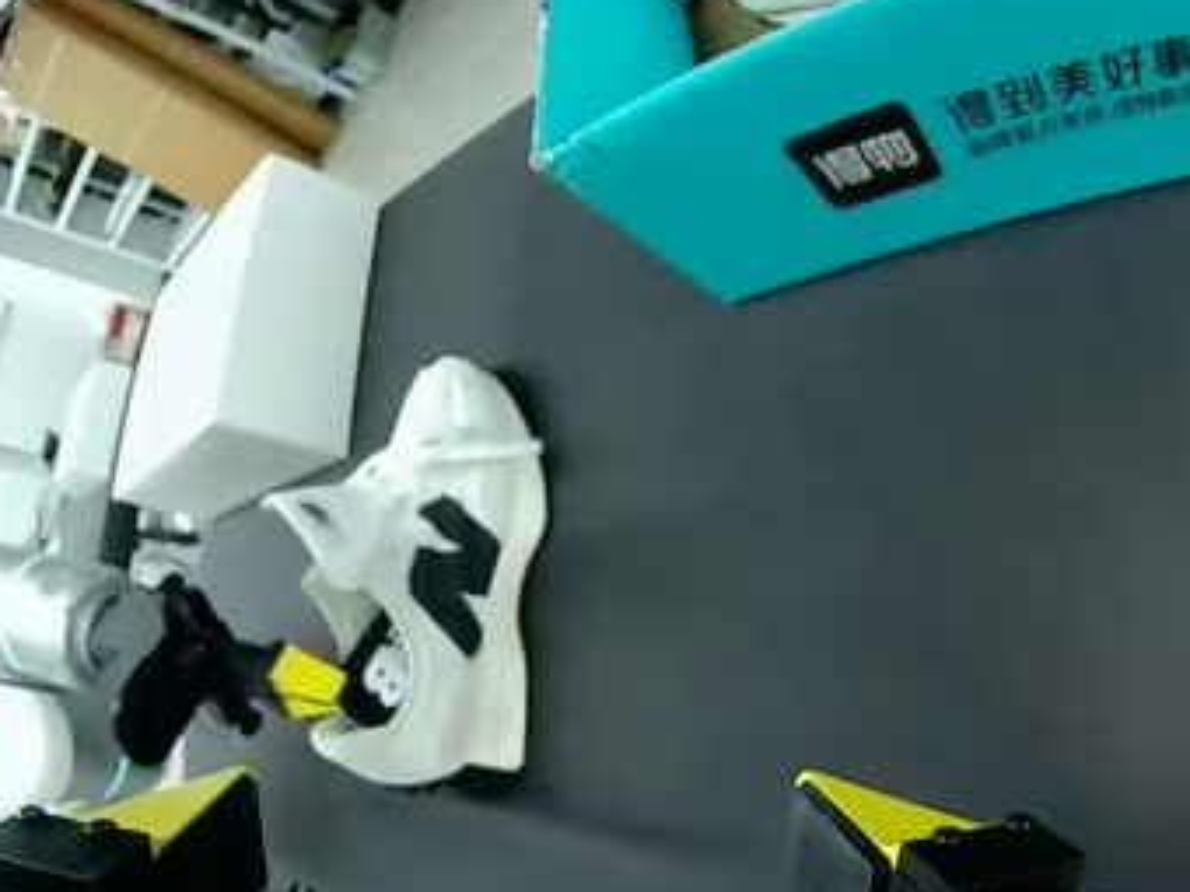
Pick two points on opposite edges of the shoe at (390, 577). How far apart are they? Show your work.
True size ≈ 14.5 cm
Opposite edges: (305, 590), (530, 557)
Size in the image = √((530 − 305)² + (590 − 557)²) = 227 px
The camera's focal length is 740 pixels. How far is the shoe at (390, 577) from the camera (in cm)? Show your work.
Depth = focal length × true size ÷ size in the image = 740 × 14.5 ÷ 227 = 47.3 cm
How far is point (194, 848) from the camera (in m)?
0.09
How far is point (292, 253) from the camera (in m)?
0.66
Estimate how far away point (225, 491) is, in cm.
78.9
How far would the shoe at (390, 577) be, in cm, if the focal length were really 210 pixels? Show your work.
Depth = focal length × true size ÷ size in the image = 210 × 14.5 ÷ 227 = 13.4 cm
